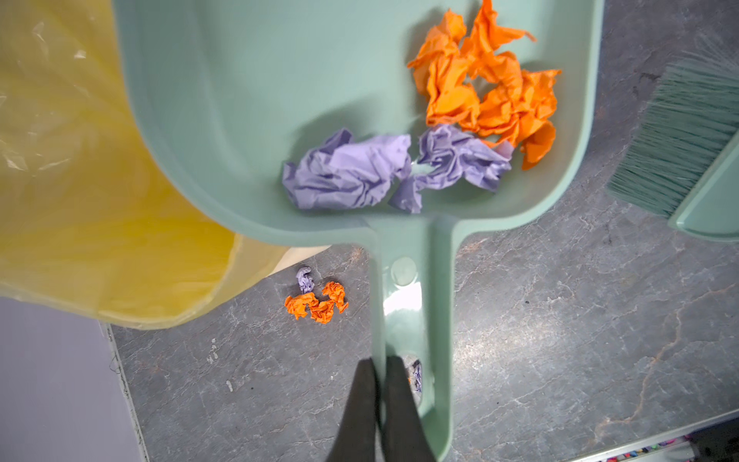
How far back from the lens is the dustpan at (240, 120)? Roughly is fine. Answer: 9 cm
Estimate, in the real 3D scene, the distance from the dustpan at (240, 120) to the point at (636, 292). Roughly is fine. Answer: 49 cm
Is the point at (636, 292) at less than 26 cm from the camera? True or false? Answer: false
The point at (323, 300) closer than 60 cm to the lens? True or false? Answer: true
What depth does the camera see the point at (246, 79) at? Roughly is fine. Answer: 9 cm
